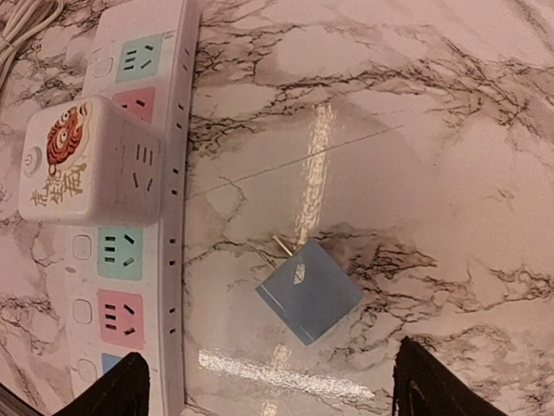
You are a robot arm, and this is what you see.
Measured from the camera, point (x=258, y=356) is 0.18 m away.
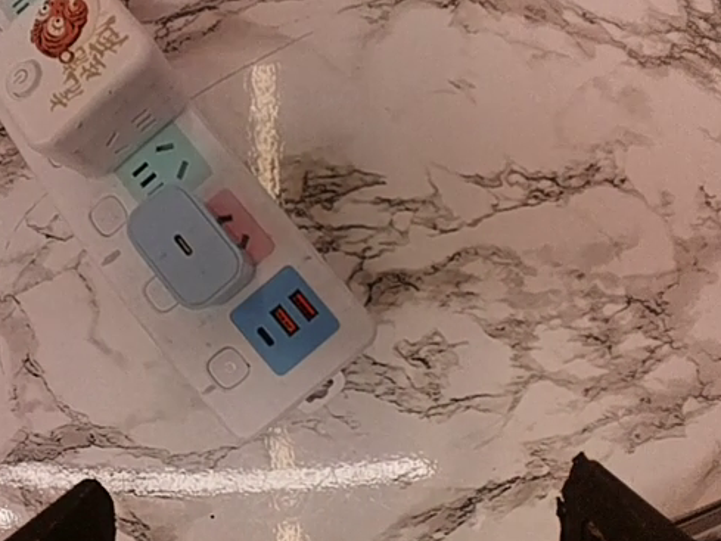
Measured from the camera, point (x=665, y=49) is 0.27 m away.
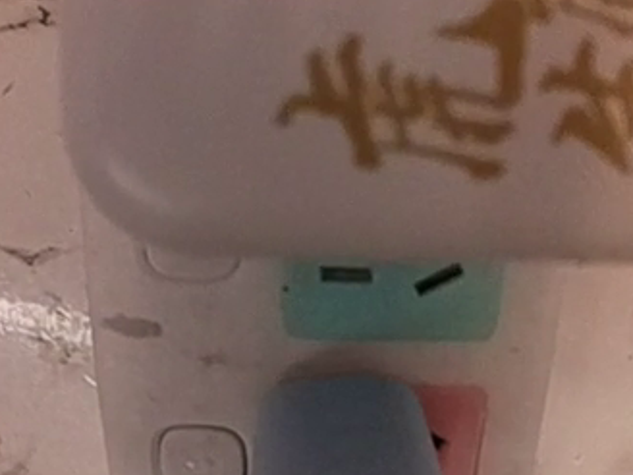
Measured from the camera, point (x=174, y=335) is 0.10 m away.
